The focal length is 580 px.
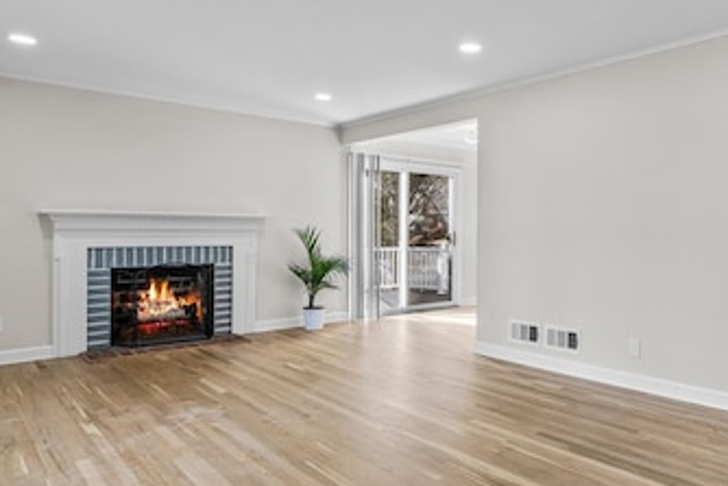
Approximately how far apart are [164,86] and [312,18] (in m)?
2.68

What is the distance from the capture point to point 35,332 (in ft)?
19.7

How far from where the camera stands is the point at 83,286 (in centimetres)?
614

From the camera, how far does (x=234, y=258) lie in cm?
691

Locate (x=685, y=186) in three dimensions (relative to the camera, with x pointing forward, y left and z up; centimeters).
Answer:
(362, -224, 40)

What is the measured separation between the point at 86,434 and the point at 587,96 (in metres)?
4.07

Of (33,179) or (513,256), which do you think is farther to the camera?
(33,179)

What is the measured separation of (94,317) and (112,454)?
10.1 feet

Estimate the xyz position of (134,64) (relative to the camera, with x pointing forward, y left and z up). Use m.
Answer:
(5.30, 1.80, 1.48)

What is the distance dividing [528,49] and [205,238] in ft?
13.5

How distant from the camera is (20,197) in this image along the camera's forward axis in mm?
5953

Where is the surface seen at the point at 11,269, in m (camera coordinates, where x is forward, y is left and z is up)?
(5.91, 2.96, -0.23)

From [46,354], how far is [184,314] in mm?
1270

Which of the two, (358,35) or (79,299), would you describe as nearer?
(358,35)

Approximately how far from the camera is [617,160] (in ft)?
13.5

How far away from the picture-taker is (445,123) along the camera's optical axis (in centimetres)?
584

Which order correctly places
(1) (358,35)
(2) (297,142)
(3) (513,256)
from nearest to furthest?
(1) (358,35) < (3) (513,256) < (2) (297,142)

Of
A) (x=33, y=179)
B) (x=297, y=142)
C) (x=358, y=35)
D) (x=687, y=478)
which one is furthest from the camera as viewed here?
(x=297, y=142)

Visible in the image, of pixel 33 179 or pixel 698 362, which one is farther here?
pixel 33 179

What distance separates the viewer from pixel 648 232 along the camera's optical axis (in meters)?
3.87

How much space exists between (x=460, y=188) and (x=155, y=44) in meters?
5.18

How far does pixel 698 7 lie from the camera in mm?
3067

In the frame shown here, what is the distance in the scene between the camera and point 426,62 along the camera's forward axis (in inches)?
180
